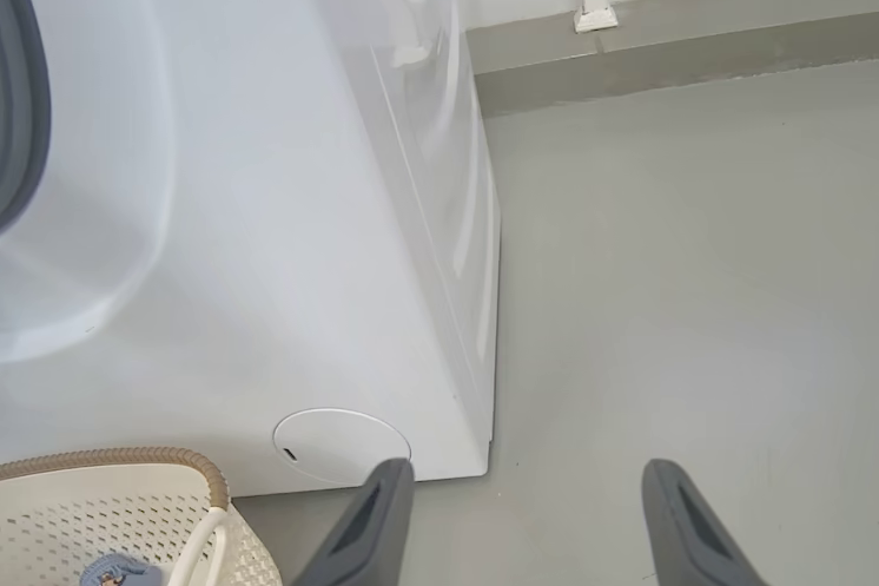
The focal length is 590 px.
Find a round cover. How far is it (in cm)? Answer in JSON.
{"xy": [342, 445], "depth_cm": 43.8}
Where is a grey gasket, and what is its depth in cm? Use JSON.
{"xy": [10, 101], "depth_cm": 26.3}
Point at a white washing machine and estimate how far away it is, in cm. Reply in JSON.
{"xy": [249, 193], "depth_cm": 28.0}
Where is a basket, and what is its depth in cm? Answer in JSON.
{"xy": [73, 466], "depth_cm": 42.5}
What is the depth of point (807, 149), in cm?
73.6
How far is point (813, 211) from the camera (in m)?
0.651
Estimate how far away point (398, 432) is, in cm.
42.5
